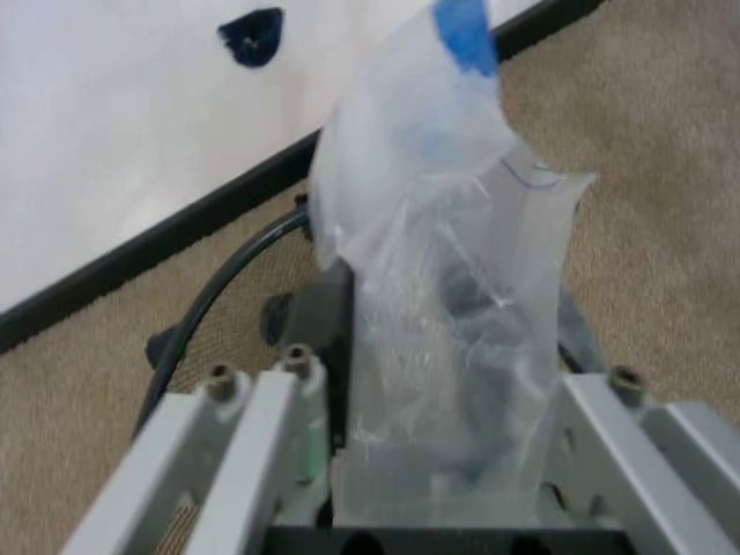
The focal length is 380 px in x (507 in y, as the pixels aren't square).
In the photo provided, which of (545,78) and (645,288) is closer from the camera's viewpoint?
(645,288)

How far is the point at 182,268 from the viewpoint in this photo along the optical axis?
52.5 cm

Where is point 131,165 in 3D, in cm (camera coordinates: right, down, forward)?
(-27.4, -10.0, 42.4)

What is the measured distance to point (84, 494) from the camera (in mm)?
440

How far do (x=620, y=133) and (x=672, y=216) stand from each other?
109 millimetres

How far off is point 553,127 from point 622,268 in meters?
0.18

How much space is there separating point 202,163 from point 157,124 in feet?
0.22

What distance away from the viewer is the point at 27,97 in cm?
33.7

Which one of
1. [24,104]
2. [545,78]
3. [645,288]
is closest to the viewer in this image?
[24,104]

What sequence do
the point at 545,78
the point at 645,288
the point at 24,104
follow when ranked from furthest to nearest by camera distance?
the point at 545,78
the point at 645,288
the point at 24,104

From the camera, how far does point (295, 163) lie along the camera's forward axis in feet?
1.71

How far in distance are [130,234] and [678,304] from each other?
67.4 cm

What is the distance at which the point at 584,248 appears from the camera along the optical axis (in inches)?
18.20

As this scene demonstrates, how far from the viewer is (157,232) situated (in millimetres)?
498

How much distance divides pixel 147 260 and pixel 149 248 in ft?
0.07

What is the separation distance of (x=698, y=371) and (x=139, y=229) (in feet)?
2.21

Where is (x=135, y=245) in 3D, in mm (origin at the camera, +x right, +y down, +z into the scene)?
(-314, -37, 496)

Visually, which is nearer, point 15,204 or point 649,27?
point 15,204

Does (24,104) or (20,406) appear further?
(20,406)

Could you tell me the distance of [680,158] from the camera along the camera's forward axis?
1.593ft

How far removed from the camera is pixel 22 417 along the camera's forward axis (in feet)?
1.58

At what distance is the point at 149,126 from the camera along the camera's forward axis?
404 millimetres

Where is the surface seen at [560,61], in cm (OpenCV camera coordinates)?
(28.8, -25.0, 56.0)
